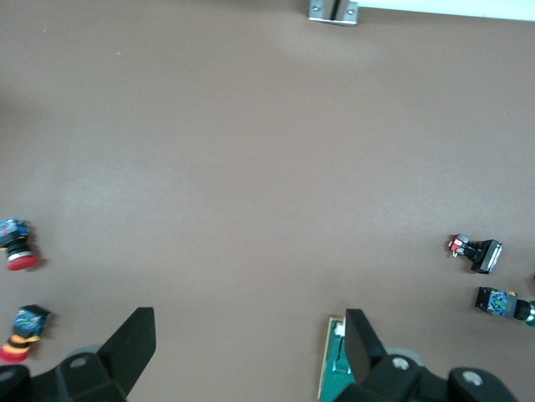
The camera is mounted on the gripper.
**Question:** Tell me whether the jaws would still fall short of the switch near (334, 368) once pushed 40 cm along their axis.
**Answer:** No.

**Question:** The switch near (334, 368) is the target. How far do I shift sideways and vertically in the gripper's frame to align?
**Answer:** Right by 10.1 cm; down by 19.4 cm.

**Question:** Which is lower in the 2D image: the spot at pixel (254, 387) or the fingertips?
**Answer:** The spot at pixel (254, 387).

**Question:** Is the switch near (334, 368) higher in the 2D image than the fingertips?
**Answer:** No.

